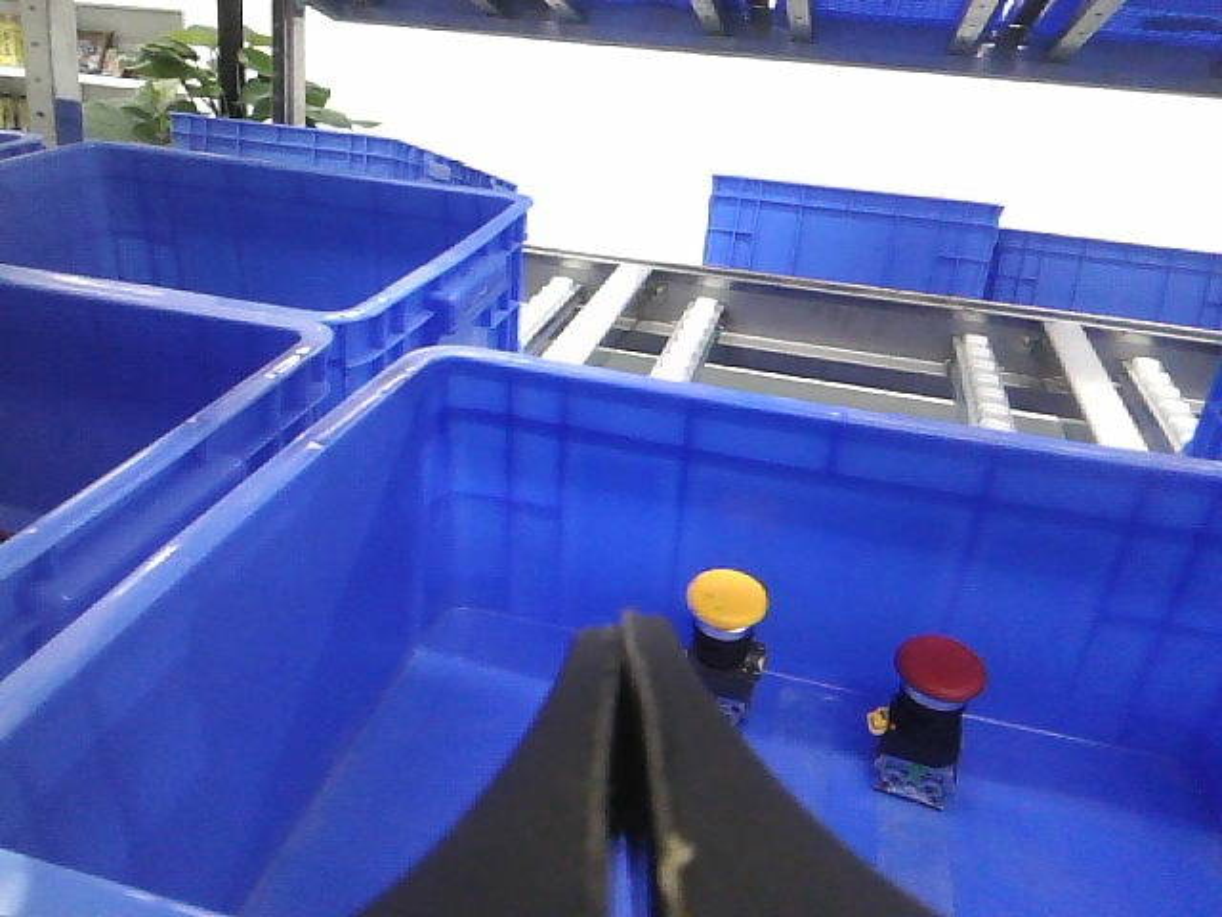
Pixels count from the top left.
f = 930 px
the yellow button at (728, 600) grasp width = 35 millimetres.
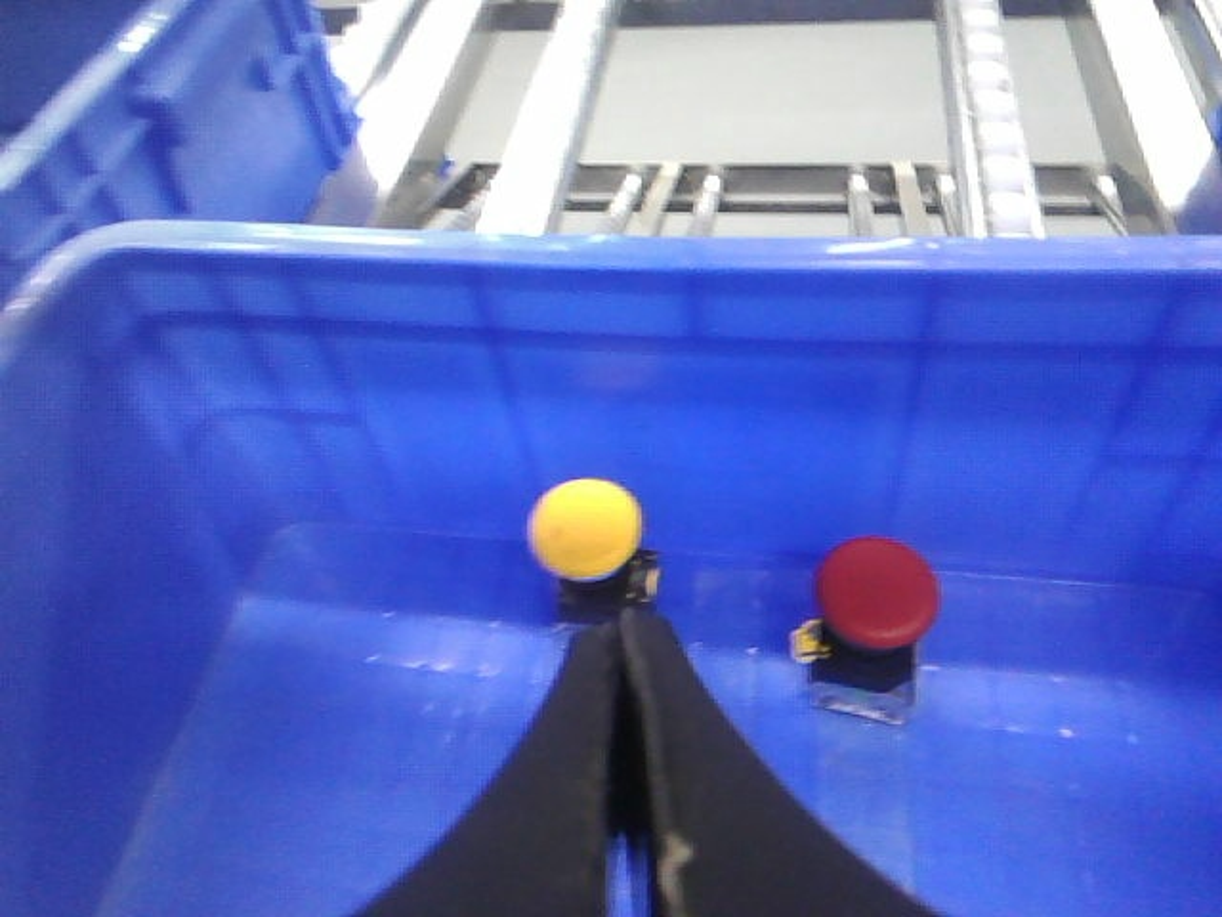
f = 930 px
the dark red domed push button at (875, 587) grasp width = 36 millimetres.
